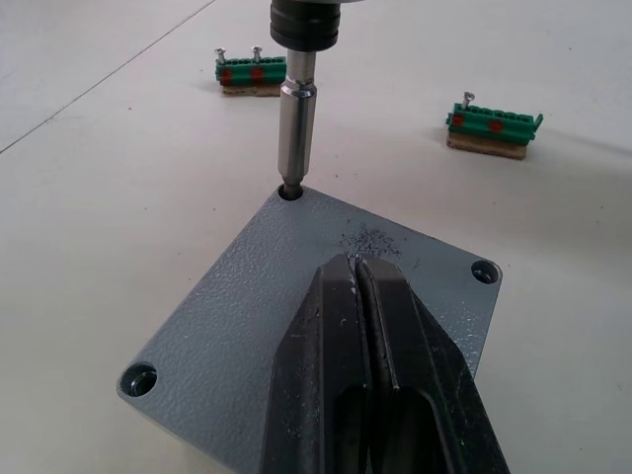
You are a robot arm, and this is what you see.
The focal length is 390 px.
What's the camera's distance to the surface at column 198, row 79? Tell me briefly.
About 25.6 centimetres from the camera.
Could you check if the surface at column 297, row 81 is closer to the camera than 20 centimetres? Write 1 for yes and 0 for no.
1
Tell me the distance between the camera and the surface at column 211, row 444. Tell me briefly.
It's roughly 8.0 centimetres from the lens.
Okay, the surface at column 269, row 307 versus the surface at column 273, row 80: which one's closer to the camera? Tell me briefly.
The nearer one is the surface at column 269, row 307.
